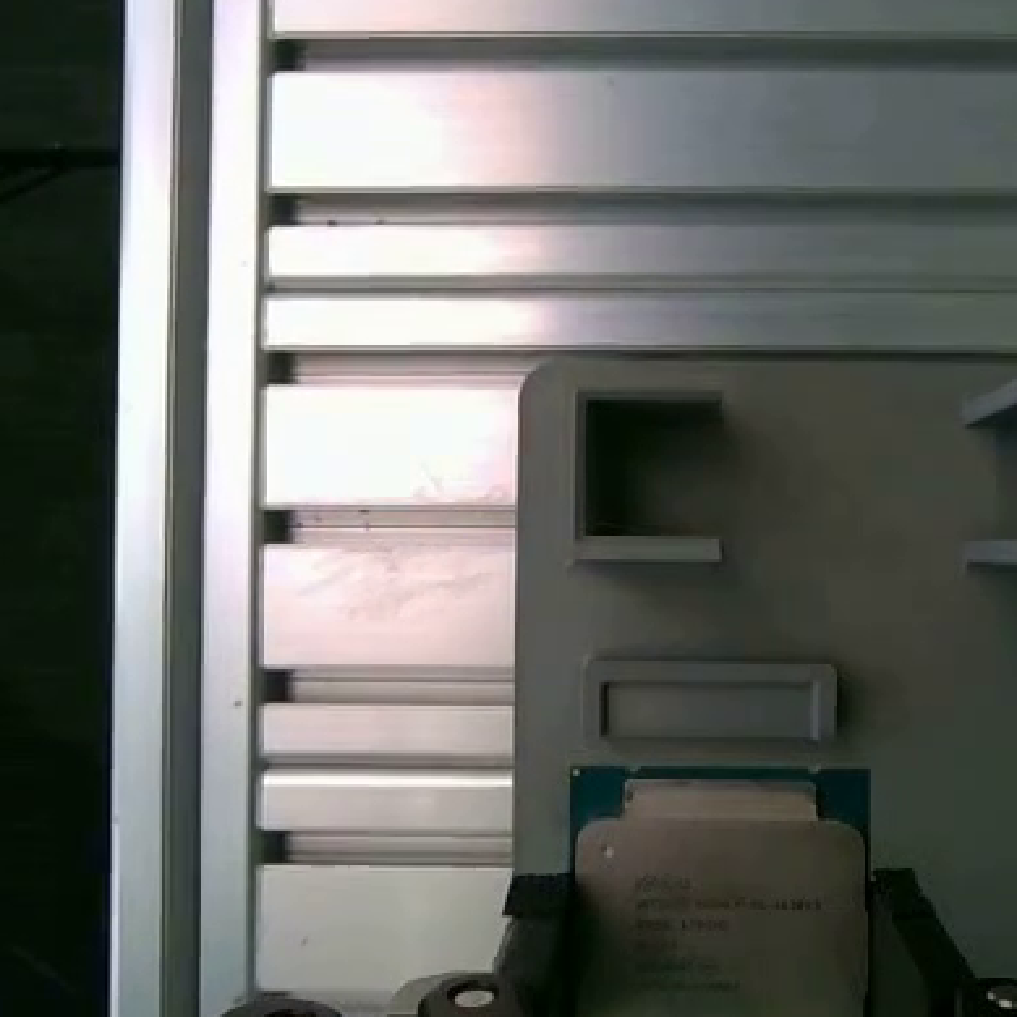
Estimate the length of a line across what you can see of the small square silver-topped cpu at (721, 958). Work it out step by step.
Real span ~ 4.0 cm
Endpoints: (586, 958), (866, 958)
Span in pixels = 866 - 586 = 280 px
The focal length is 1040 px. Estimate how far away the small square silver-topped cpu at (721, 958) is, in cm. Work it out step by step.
Depth = focal length * real span / span in pixels = 1040 * 4.0 / 280 = 14.9 cm
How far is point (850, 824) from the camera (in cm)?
15.7
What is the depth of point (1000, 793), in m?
0.248
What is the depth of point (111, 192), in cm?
112.8
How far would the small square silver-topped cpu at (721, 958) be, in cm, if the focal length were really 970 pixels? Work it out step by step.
Depth = focal length * real span / span in pixels = 970 * 4.0 / 280 = 13.9 cm
